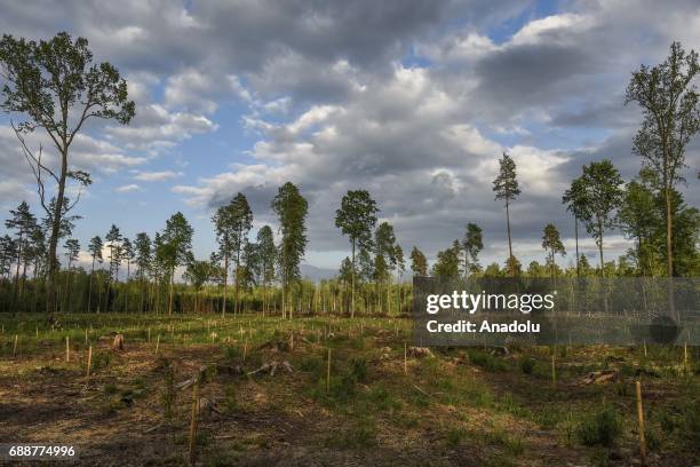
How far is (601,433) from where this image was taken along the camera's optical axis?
10852mm

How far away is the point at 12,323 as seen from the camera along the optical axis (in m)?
36.0

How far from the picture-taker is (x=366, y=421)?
12.3 m

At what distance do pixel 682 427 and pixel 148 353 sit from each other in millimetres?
19333

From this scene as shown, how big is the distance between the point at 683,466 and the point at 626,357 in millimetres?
17027

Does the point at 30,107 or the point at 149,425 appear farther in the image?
the point at 30,107

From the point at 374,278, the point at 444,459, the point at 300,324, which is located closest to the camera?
the point at 444,459

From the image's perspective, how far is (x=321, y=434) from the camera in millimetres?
11273

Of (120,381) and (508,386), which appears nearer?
(120,381)

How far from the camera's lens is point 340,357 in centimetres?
2173

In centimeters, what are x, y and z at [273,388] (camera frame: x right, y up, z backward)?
(-252, -514, -1497)

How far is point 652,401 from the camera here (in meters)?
14.6

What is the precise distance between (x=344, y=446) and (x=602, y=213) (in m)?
41.3

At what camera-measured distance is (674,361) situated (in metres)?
22.0

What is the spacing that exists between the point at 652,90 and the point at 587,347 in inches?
642

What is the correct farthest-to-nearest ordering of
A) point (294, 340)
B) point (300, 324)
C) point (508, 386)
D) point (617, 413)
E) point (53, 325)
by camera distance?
1. point (300, 324)
2. point (53, 325)
3. point (294, 340)
4. point (508, 386)
5. point (617, 413)

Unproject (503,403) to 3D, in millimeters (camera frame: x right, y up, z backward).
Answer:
(5156, -5693, -15141)

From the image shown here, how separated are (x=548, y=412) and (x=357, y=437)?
6876 mm

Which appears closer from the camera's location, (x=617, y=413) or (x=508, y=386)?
(x=617, y=413)

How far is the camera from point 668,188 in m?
26.9

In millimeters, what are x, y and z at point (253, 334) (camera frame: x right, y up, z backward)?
(-6215, -6509, -29047)

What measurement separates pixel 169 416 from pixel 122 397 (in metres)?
2.31

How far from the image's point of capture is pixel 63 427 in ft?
35.1
